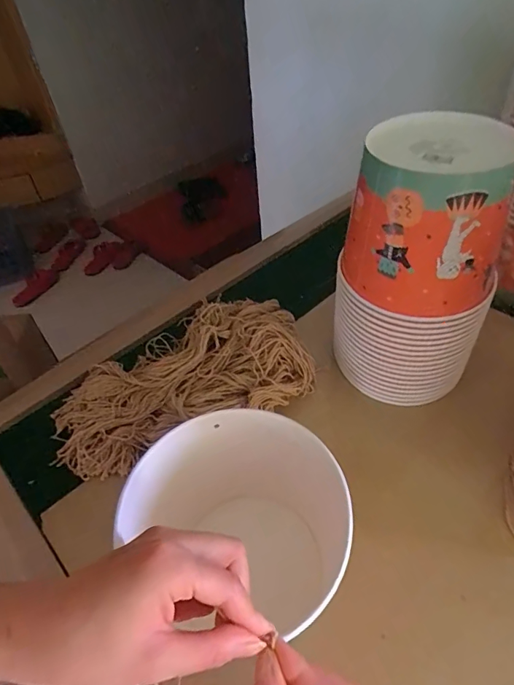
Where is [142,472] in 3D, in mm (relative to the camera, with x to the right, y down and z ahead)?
(-86, 98, 323)

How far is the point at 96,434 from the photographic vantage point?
480 mm

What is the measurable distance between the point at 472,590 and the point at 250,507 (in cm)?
20.6

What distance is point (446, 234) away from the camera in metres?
0.351

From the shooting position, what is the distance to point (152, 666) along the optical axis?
202 mm

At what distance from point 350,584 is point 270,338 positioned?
26.0 cm

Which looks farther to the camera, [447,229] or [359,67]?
[359,67]

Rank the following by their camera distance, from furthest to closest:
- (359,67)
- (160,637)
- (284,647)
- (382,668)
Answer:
(359,67)
(382,668)
(284,647)
(160,637)

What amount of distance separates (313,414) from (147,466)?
0.235 metres

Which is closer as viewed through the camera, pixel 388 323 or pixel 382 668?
pixel 382 668

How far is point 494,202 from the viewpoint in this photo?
13.39 inches

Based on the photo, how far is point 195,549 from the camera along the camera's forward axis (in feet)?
0.765

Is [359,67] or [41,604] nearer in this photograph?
[41,604]

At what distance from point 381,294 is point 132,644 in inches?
12.83

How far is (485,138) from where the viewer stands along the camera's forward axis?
362 mm

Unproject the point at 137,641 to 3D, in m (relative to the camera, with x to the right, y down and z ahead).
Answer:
(-0.056, 0.139, 0.199)

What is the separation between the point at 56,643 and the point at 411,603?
11.31 inches

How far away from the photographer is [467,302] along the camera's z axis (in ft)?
1.305

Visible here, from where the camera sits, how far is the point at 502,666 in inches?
12.51

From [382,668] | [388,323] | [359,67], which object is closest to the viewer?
[382,668]

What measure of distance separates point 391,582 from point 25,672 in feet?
0.955

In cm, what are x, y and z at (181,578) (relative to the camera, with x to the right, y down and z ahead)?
(-3.7, 11.8, 21.2)

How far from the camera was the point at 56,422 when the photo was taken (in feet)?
1.719
